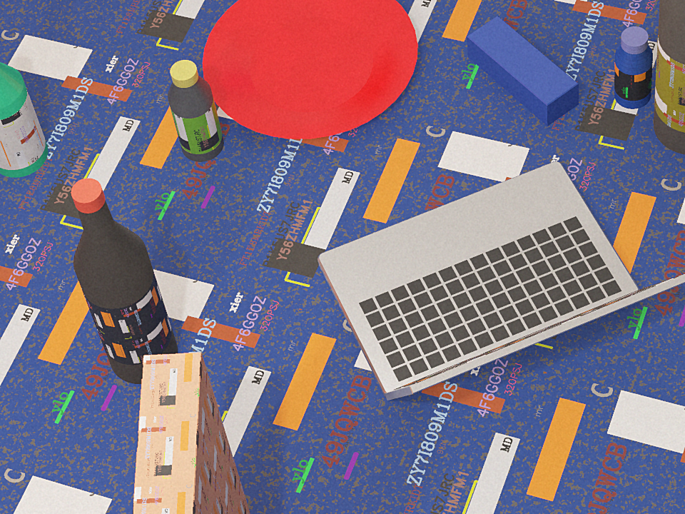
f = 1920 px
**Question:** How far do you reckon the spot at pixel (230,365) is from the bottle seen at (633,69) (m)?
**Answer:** 0.6 m.

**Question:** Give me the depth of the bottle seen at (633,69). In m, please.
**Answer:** 2.2 m.

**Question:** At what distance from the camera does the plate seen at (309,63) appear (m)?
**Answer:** 2.3 m.

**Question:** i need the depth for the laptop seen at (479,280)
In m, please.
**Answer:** 2.1 m.

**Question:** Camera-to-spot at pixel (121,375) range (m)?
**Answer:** 2.1 m.

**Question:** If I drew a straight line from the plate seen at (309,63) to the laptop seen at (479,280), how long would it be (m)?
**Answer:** 0.4 m.

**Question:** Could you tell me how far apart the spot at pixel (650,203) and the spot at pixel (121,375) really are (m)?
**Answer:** 0.6 m.

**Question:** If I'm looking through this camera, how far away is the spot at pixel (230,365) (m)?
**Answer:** 2.1 m.

